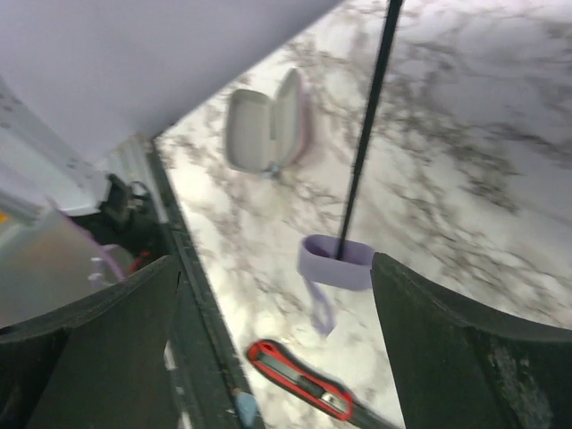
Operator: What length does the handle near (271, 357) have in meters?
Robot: Lengthwise, the handle near (271, 357) comes in at around 0.141m.
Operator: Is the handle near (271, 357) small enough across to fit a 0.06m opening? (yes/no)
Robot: yes
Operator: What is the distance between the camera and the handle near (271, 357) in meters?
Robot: From where the picture was taken, the handle near (271, 357) is about 0.422m away.
